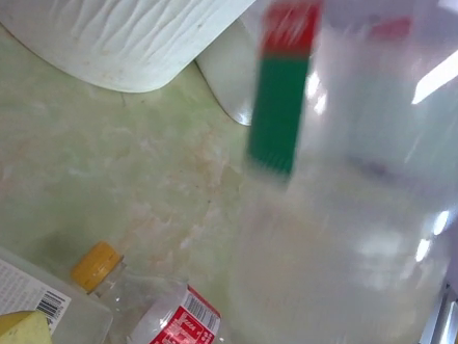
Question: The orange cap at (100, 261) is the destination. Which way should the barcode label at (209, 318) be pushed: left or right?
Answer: Left.

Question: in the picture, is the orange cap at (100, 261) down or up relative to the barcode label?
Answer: Up.

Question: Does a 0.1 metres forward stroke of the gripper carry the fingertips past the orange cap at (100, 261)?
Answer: No.

